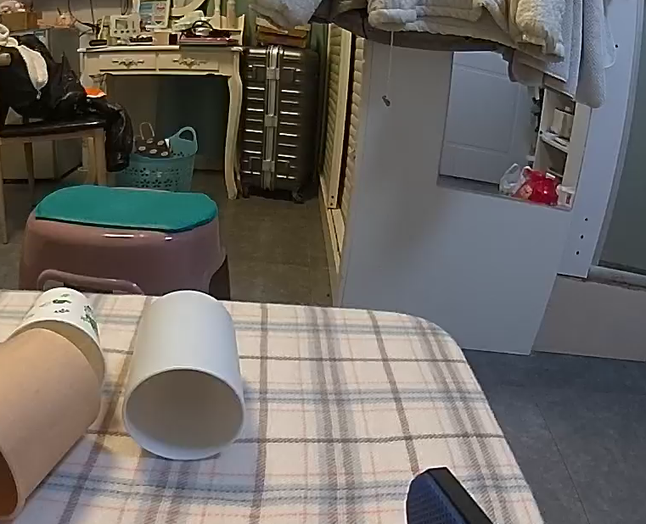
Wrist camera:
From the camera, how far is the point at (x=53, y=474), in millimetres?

262 millimetres or so.

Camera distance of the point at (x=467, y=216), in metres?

Estimated at 1.301 metres.

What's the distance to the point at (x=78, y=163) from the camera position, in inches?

It's roughly 103.2 inches from the lens.

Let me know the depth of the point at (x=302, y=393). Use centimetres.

The point at (x=302, y=393) sits about 37.5 centimetres away.

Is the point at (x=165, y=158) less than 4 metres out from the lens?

yes

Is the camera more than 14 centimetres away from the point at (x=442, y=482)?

no

